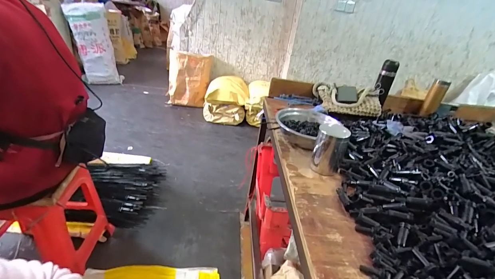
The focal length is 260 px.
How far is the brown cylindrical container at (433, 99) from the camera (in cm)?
115.0
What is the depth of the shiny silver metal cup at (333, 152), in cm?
67.4
